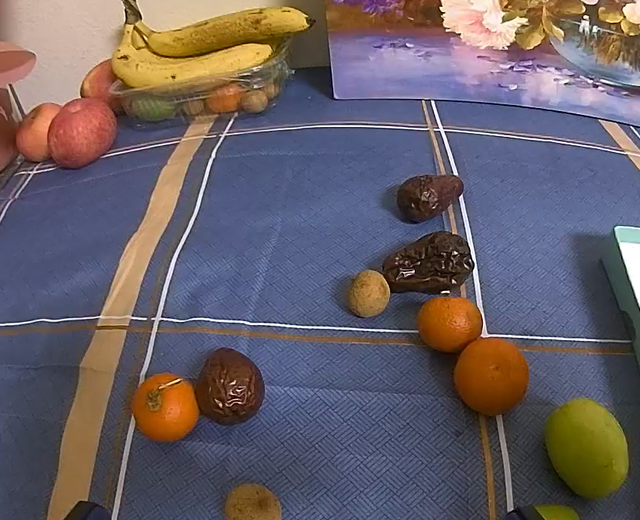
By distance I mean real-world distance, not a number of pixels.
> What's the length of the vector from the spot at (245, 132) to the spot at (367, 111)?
Close to 120 mm.
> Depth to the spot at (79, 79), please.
Around 529 mm.
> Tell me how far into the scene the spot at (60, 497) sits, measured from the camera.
The camera is 202 mm from the spot at (60, 497).
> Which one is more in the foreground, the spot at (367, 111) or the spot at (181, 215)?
Should be the spot at (181, 215).
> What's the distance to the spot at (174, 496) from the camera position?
Approximately 202 mm.
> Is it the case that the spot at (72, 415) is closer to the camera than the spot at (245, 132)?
yes
